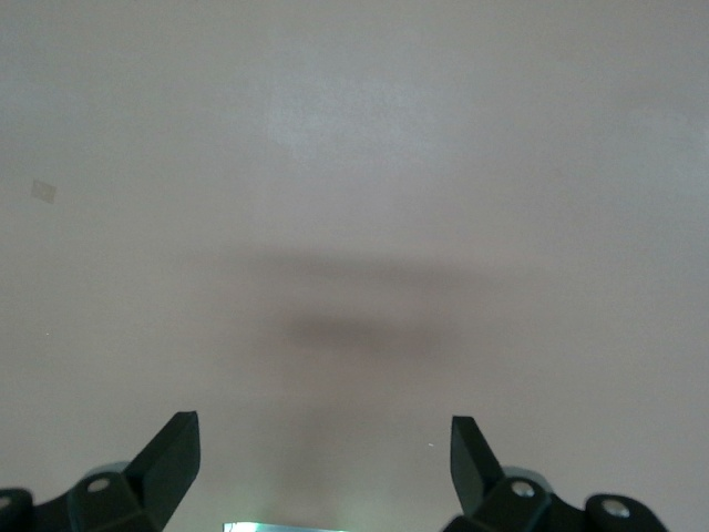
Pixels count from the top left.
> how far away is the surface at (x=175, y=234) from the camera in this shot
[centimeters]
It's roughly 55.8 cm from the lens.
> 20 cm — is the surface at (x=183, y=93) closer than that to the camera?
no
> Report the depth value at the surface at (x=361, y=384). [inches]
Somewhere near 23.6 in.
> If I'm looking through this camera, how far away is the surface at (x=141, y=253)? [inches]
Around 22.1 in.
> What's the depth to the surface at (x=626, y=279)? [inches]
Somewhere near 22.6 in.
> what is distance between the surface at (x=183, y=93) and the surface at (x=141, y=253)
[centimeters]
Looks like 21.1 cm.
